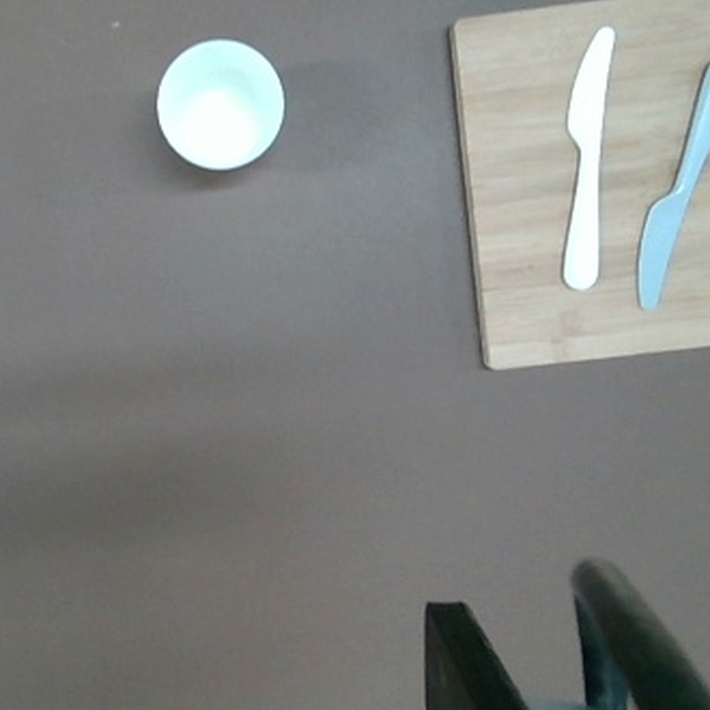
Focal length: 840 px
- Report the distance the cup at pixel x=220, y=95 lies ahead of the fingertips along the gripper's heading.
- 15.1 in
